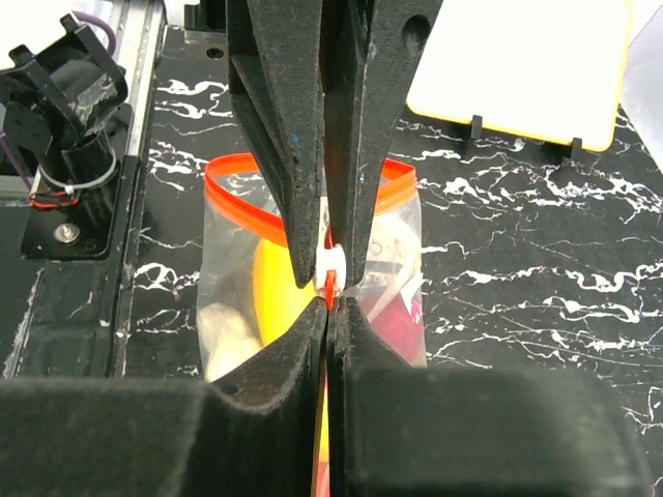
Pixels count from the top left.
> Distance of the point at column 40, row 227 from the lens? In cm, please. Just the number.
41.4
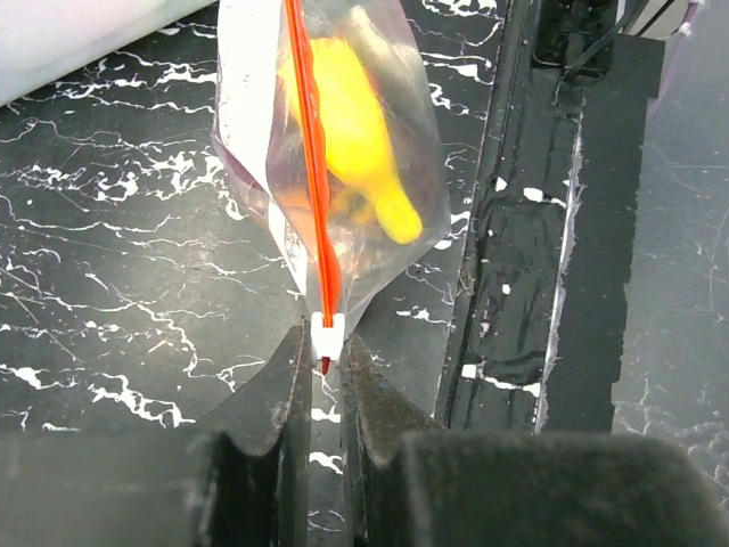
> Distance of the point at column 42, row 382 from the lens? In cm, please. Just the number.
40.3
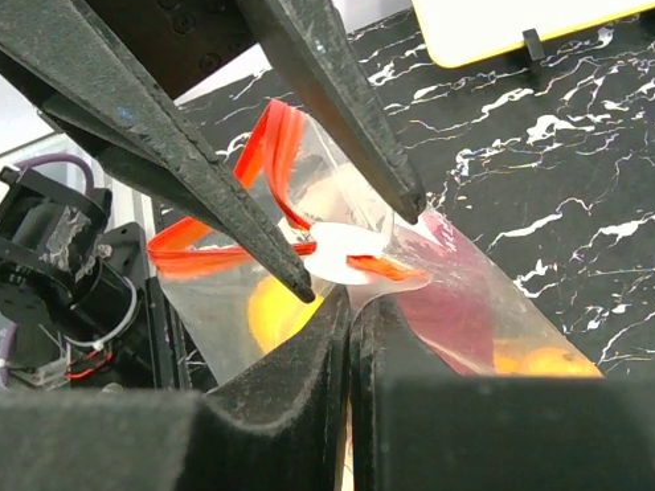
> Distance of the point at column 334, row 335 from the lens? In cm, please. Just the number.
10.4
